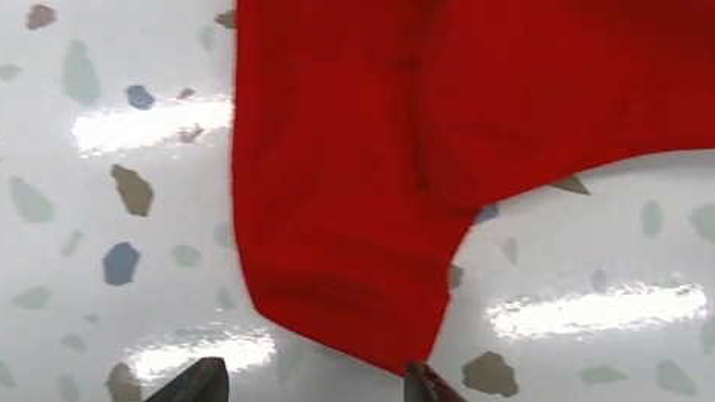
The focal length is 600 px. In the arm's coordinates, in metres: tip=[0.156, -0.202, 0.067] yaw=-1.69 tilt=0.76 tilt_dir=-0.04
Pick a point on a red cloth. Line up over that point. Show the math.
Red cloth: at (447, 56)
Where the gripper would land: (330, 335)
Error right in the image ~ 0.037 m
Error up in the image ~ 0.088 m
Image right, in the arm's axes = (cos(yaw), sin(yaw)) = (cos(-1.69), sin(-1.69)) = (-0.119, -0.993)
Image up, in the arm's axes = (-sin(yaw), cos(yaw)) = (0.993, -0.119)
Move = error right * image right + error up * image up = 0.037 * (-0.119, -0.993) + 0.088 * (0.993, -0.119) = (0.083, -0.047) m
Goal = tip + move = (0.156, -0.202) + (0.083, -0.047) = (0.239, -0.249) m
Length of the move = sqrt(0.083**2 + (-0.047)**2) = 0.095 m
Already lined up (within 0.02 m)? 0.095 >= 0.02, so no
